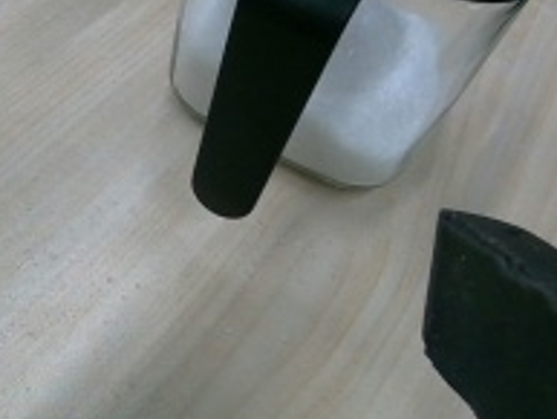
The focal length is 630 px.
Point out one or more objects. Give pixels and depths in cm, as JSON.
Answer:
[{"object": "dangling lid", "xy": [278, 41], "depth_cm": 11.0}]

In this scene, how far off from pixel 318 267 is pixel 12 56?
107mm

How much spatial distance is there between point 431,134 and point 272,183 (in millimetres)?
56

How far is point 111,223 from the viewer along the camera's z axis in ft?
0.503

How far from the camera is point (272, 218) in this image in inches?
6.61

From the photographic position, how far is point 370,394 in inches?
5.83

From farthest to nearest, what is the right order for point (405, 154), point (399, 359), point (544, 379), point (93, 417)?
point (405, 154) → point (399, 359) → point (93, 417) → point (544, 379)

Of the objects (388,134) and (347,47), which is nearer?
(347,47)

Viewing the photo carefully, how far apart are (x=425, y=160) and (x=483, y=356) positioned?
10.9 centimetres

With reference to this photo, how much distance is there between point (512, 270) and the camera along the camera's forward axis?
0.086m

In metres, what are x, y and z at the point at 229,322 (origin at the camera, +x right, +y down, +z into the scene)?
(-0.012, 0.026, 0.148)

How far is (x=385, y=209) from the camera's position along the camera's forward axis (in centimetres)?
18.0

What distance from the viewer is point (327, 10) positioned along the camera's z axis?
0.106 meters

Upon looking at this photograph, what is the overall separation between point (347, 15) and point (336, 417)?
85 mm

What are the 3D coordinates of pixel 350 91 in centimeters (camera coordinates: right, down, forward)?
(1.6, -2.8, 15.5)

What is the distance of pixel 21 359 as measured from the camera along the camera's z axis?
0.129m

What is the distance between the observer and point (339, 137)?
166mm

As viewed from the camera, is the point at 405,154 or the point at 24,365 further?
the point at 405,154
